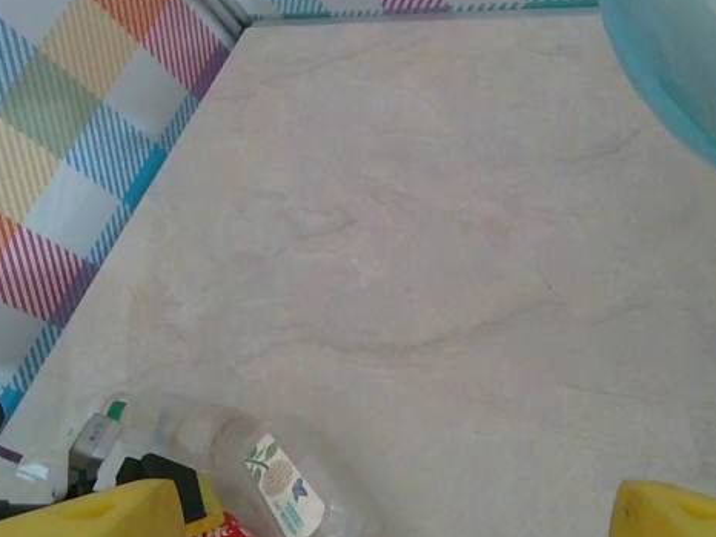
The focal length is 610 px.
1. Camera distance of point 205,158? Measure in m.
Approximately 0.711 m.
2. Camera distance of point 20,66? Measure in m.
Approximately 0.669 m.
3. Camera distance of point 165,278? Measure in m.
Approximately 0.647 m.
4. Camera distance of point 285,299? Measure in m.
Approximately 0.545 m.
